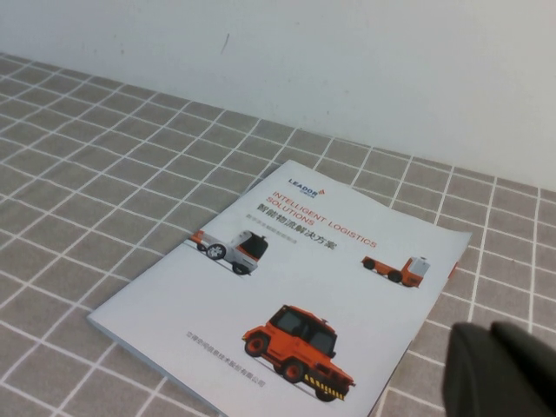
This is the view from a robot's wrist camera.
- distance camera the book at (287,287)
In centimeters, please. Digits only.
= 46.1
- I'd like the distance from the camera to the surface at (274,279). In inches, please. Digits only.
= 18.4
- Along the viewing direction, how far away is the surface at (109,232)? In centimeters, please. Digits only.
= 49.9
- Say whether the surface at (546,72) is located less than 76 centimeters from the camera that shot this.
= Yes.
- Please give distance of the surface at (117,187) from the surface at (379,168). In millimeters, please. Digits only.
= 302
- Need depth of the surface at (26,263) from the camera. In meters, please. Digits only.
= 0.457
